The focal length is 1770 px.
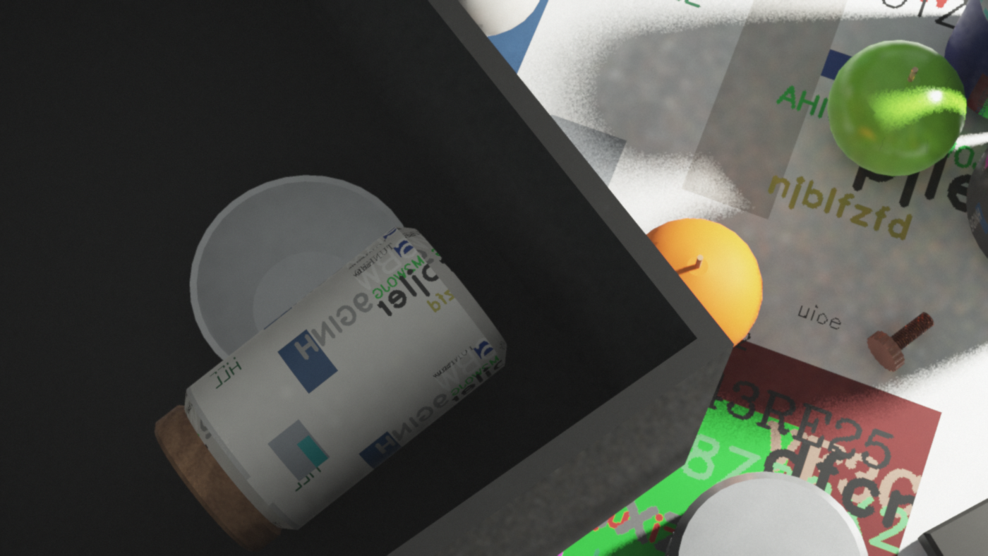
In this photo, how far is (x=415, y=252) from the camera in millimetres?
699

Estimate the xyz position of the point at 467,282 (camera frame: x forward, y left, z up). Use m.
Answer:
(0.818, 0.012, -0.002)

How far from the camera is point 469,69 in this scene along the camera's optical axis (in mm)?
686

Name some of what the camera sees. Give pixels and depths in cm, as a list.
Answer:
- bolt (895, 343): 79.1 cm

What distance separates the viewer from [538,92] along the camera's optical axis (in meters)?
0.86

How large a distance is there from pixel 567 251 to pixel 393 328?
8.0 cm

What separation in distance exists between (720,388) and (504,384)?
3.86 inches

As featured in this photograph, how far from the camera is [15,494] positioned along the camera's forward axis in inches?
30.80

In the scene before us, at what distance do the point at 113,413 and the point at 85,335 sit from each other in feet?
0.13

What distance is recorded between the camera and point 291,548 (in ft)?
2.54

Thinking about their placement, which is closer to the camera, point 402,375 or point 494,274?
point 402,375

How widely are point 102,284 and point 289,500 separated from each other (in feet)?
0.59

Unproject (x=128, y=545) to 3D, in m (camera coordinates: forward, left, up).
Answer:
(0.774, 0.160, -0.117)

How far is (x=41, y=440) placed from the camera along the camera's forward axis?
0.79m

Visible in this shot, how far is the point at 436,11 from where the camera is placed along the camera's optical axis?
2.228ft

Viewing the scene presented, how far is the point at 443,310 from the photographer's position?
0.69 metres

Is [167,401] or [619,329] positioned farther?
[167,401]
